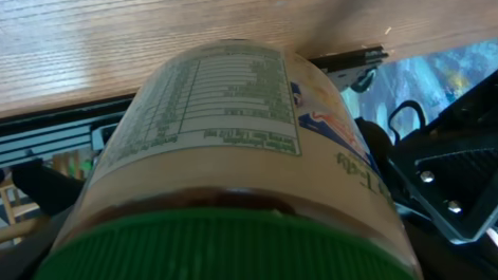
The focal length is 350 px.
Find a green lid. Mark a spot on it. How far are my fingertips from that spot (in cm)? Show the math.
Where the fingertips would meet: pixel (223, 212), depth ≈ 9.5 cm
Green lid: pixel (187, 243), depth ≈ 5.4 cm
Forward = object depth - fingertip depth = 5.4 - 9.5 = -4.1 cm
Right of the fingertips ≈ -0.5 cm
Down from the fingertips ≈ -1.0 cm
Distance = √(forward² + right² + down²) = √((-4.1)² + (-0.5)² + (-1.0)²) = 4.2 cm
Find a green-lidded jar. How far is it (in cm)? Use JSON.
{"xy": [237, 193], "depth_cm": 6.1}
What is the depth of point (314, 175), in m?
0.067
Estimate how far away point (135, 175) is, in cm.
6.8
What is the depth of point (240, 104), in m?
0.081
